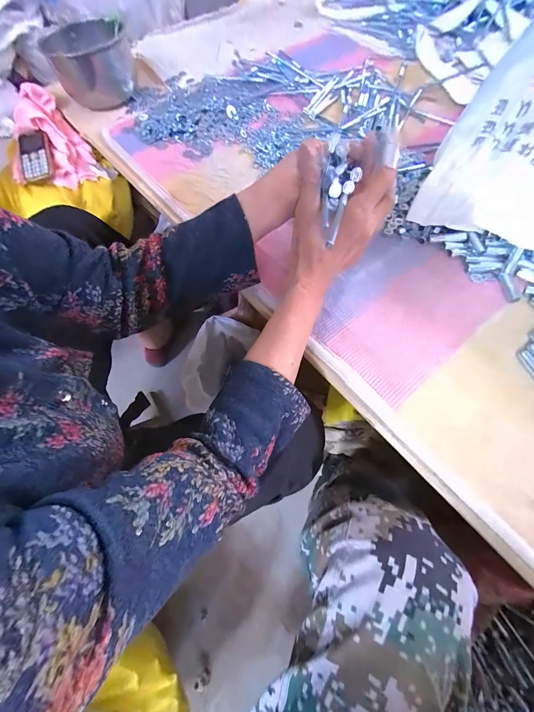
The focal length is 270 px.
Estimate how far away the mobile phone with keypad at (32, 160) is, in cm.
57.1
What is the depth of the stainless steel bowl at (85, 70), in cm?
54.6
